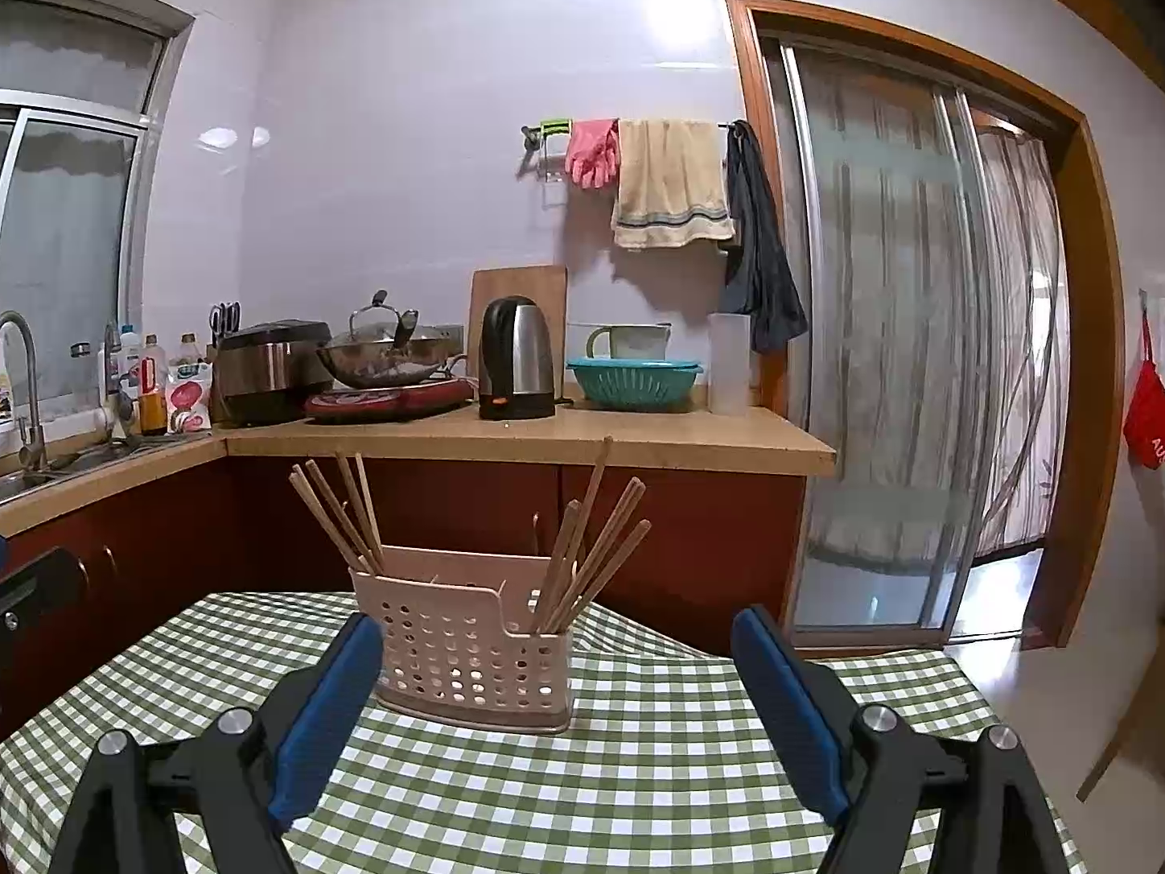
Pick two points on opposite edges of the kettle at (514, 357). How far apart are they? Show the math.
Real span: about 13.7 cm
Opposite edges: (480, 358), (552, 356)
Apparent span = sqrt((552 - 480)^2 + (358 - 356)^2) = 72 px
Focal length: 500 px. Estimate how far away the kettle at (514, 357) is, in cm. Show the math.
Distance from the camera = focal length * real span / apparent span = 500 * 13.7 / 72 = 95.1 cm
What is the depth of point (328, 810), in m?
0.288
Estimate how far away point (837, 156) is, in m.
1.136
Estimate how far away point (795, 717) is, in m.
0.079
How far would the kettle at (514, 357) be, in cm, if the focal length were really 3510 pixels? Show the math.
Distance from the camera = focal length * real span / apparent span = 3510 * 13.7 / 72 = 667.9 cm
